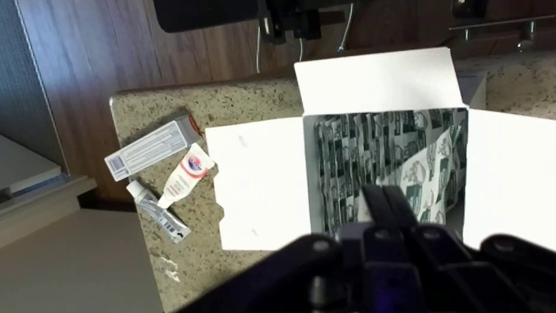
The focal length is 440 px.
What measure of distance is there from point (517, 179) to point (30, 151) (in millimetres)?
2302

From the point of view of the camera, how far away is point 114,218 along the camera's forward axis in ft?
5.677

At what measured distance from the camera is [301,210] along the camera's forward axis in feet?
0.989

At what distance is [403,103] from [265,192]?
11.2 centimetres

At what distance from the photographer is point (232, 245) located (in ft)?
1.052

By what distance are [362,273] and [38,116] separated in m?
2.257

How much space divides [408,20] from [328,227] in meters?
1.027

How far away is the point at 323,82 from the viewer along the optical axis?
26.3 centimetres

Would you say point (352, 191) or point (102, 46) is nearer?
point (352, 191)

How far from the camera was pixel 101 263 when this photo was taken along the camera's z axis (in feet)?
4.531

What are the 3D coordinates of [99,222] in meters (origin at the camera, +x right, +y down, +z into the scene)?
(-0.680, 0.253, 1.714)

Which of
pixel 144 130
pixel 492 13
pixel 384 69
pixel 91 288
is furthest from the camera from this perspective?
pixel 91 288

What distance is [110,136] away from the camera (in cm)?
187.1

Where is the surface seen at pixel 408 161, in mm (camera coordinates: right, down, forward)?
(85, 3, 281)

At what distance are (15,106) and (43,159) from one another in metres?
0.283

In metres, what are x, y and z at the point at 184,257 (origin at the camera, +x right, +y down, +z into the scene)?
(-0.128, 0.138, 0.606)

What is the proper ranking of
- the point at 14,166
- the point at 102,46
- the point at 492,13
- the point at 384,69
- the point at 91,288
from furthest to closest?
the point at 14,166 > the point at 102,46 > the point at 91,288 > the point at 492,13 > the point at 384,69

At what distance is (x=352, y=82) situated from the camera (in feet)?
0.836

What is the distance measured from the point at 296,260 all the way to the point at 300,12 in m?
0.455

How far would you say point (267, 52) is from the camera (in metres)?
1.409

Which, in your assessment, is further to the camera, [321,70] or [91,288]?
[91,288]

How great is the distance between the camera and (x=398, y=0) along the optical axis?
3.908ft

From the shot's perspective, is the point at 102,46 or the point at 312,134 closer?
the point at 312,134
